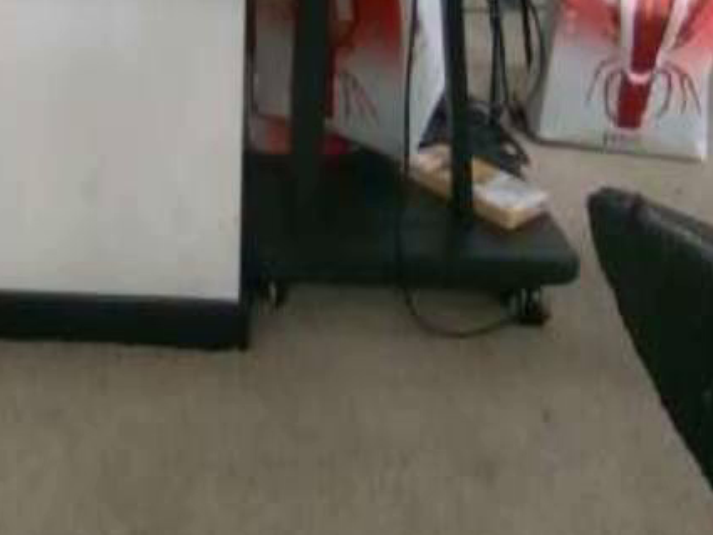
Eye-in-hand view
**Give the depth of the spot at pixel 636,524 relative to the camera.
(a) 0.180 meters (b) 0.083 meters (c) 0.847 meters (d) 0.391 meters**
(c)

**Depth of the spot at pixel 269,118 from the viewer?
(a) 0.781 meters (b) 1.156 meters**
(b)

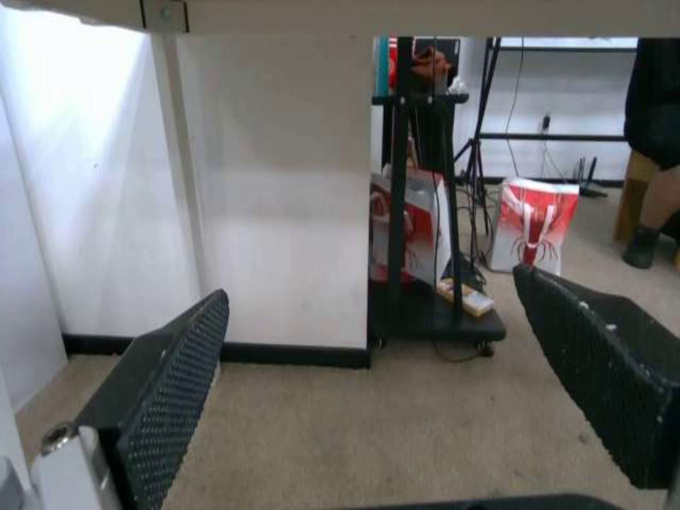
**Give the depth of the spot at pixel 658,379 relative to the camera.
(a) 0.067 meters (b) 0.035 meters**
(a)

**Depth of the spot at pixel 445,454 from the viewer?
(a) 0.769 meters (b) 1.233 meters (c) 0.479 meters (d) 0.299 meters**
(a)

